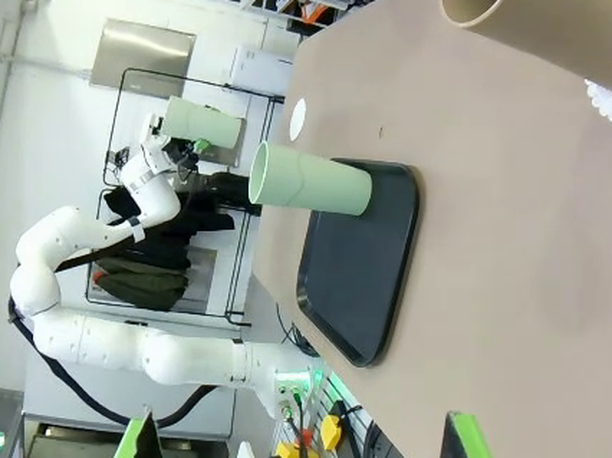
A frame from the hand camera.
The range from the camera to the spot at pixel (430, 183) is 59 centimetres.
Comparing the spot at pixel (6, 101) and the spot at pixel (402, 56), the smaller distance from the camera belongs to the spot at pixel (402, 56).
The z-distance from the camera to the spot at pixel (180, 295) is 431 centimetres.
